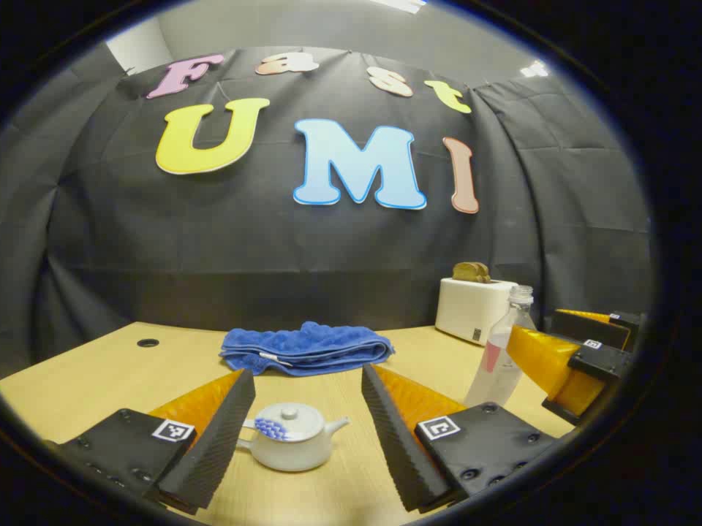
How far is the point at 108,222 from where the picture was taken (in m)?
0.377

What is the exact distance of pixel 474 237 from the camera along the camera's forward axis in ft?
2.246

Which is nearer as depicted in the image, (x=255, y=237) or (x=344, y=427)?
(x=344, y=427)

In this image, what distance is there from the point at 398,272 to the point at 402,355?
256mm

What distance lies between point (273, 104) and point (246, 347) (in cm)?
77.4

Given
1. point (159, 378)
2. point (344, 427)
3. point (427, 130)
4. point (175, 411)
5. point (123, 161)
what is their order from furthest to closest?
point (427, 130)
point (123, 161)
point (159, 378)
point (344, 427)
point (175, 411)

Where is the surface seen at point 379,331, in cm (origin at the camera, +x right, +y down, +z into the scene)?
(8.4, 21.4, 62.5)

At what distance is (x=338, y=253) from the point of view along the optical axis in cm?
59.1

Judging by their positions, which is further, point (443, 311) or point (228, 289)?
point (443, 311)

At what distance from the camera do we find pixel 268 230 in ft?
1.794

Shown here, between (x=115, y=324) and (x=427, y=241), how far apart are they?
99.2 cm

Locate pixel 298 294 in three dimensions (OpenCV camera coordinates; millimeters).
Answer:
(-129, 88, 567)

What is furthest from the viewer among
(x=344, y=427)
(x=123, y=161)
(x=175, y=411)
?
(x=123, y=161)

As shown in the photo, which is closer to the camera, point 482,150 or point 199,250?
point 199,250

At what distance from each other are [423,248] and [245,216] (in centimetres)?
48.7

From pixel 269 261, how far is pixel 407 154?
0.543 metres

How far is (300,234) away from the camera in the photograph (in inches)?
22.34

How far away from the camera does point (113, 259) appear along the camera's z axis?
0.396 metres

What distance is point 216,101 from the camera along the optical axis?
19.29 inches

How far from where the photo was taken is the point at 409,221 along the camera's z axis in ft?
2.089

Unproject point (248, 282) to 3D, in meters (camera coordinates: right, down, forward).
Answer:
(-0.250, 0.054, 0.534)

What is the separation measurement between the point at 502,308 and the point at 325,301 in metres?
0.434

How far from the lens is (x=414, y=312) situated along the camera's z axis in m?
0.645
